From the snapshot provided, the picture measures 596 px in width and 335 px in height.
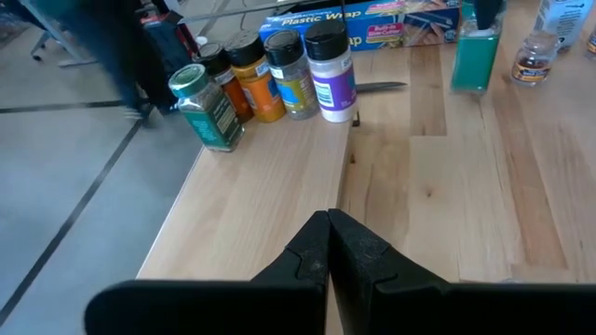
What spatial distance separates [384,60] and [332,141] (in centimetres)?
23.0

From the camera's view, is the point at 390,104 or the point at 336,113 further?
the point at 390,104

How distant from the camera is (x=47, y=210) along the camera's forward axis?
174.0 cm

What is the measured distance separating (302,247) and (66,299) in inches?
68.19

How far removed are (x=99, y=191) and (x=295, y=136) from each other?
1774 mm

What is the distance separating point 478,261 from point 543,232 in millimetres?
68

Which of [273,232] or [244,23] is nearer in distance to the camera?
[273,232]

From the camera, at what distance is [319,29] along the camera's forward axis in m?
0.30

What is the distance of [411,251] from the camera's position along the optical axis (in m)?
0.30

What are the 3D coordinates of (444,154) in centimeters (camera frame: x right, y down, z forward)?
(17.3, -1.9, 36.0)

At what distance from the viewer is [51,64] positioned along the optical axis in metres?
3.11

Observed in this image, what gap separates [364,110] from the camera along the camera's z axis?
1.445 ft

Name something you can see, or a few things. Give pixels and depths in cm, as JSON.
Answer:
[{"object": "jars", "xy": [266, 75], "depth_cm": 35.8}]

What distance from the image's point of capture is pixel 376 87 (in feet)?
1.50

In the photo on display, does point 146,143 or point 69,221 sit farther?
point 146,143

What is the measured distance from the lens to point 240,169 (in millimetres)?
370

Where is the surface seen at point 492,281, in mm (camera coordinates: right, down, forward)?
(172, 99, 267)

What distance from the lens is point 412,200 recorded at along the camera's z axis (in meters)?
0.34
